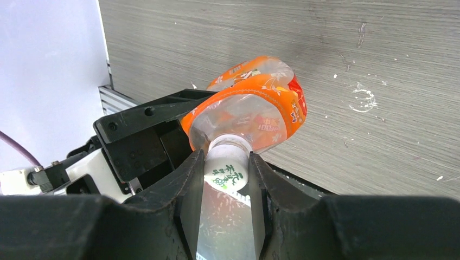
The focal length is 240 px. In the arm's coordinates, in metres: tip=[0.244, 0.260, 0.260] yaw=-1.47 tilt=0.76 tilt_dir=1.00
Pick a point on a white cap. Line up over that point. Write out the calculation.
White cap: pixel (227, 157)
Where the gripper would land: (254, 137)
Offset right in the image ≈ 0.005 m (measured in the arm's xy plane; from this camera angle, the point appears left of the landing spot)
Offset up in the image ≈ 0.004 m
Image right, in the arm's axes = (cos(yaw), sin(yaw)) = (cos(-1.47), sin(-1.47)) = (0.101, -0.995)
Image up, in the arm's axes = (-sin(yaw), cos(yaw)) = (0.995, 0.101)
Move = offset right × image right + offset up × image up = 0.005 × (0.101, -0.995) + 0.004 × (0.995, 0.101) = (0.004, -0.005) m
Target = tip + move = (0.244, 0.260) + (0.004, -0.005) = (0.248, 0.255) m
Distance to move = √(0.004² + (-0.005)²) = 0.006 m
Lined up to begin with (within 0.02 m)? 0.006 < 0.02, so yes
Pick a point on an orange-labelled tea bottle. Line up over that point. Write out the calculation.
Orange-labelled tea bottle: pixel (246, 119)
Where the gripper would land: (254, 137)
Offset right in the image ≈ -0.010 m
Offset up in the image ≈ 0.010 m
Image right, in the arm's axes = (cos(yaw), sin(yaw)) = (cos(-1.47), sin(-1.47)) = (0.101, -0.995)
Image up, in the arm's axes = (-sin(yaw), cos(yaw)) = (0.995, 0.101)
Move = offset right × image right + offset up × image up = -0.010 × (0.101, -0.995) + 0.010 × (0.995, 0.101) = (0.009, 0.011) m
Target = tip + move = (0.244, 0.260) + (0.009, 0.011) = (0.253, 0.271) m
Distance to move = √(0.009² + 0.011²) = 0.014 m
Lined up to begin with (within 0.02 m)? 0.014 < 0.02, so yes
